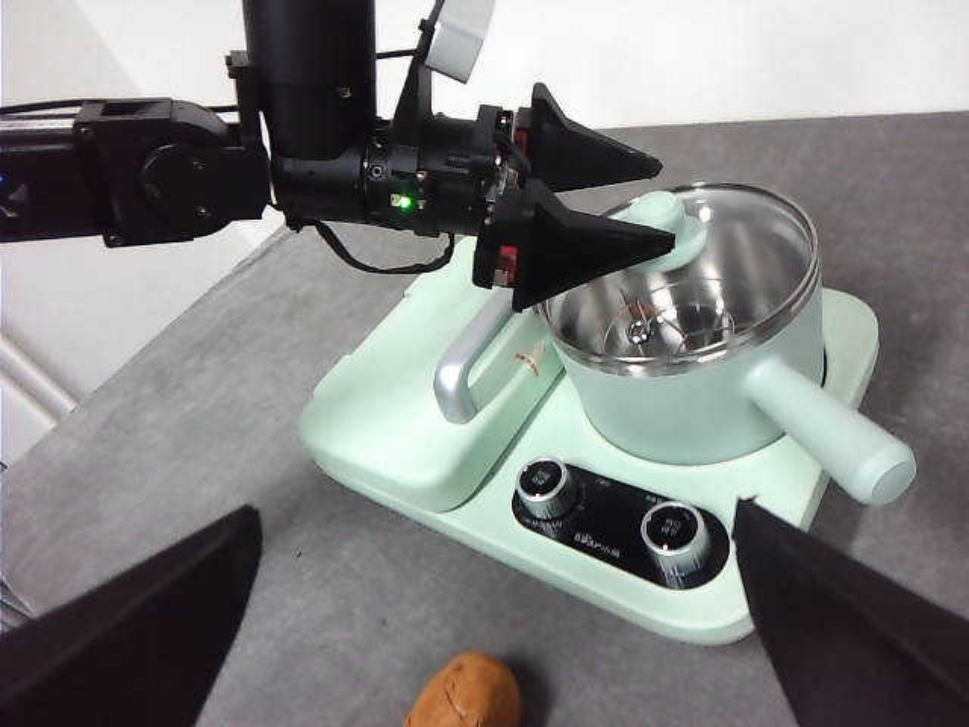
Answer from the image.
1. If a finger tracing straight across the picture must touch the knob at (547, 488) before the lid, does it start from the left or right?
left
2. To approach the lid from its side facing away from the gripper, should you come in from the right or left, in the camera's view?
right
